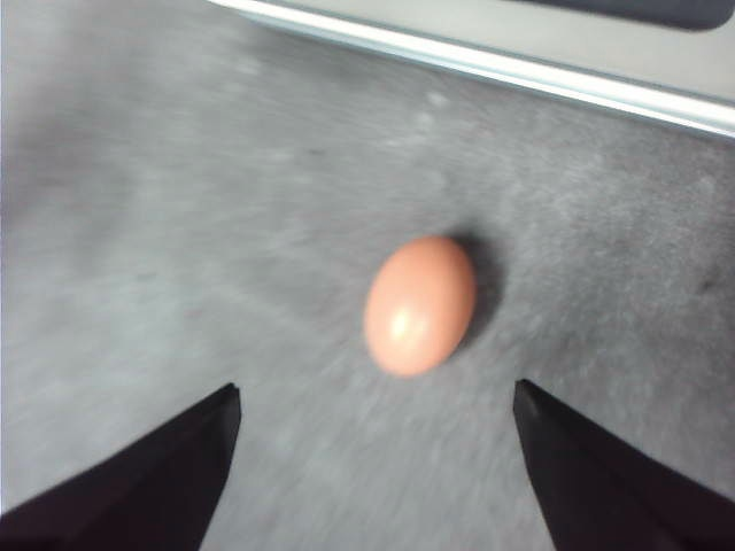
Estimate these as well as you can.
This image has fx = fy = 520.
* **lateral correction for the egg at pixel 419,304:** Right.
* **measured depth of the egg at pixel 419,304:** 20.1 cm.
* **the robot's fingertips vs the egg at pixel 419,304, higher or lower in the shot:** Lower.
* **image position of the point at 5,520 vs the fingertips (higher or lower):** Lower.
